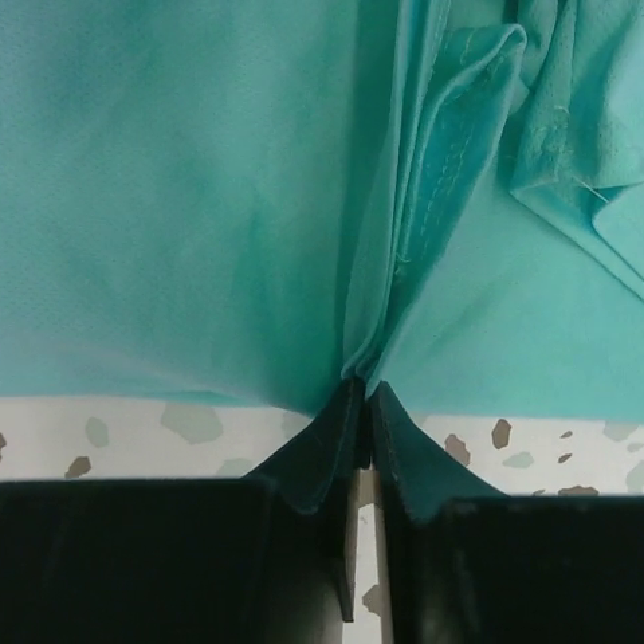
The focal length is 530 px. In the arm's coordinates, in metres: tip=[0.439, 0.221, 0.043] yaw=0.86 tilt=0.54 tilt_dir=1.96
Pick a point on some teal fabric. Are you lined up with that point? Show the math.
Teal fabric: at (494, 207)
Where the gripper would land: (348, 365)
Gap right in the image: about 0.047 m
Gap up in the image: about 0.047 m
Image right, in the arm's axes = (cos(yaw), sin(yaw)) = (cos(0.86), sin(0.86)) = (0.652, 0.758)
Image up, in the arm's axes = (-sin(yaw), cos(yaw)) = (-0.758, 0.652)
Move = gap right * image right + gap up * image up = 0.047 * (0.652, 0.758) + 0.047 * (-0.758, 0.652) = (-0.005, 0.066) m
New position = tip + move = (0.439, 0.221) + (-0.005, 0.066) = (0.434, 0.287) m
Distance to move = sqrt((-0.005)^2 + 0.066^2) = 0.066 m
Lined up (within 0.02 m)? 0.066 >= 0.02, so no
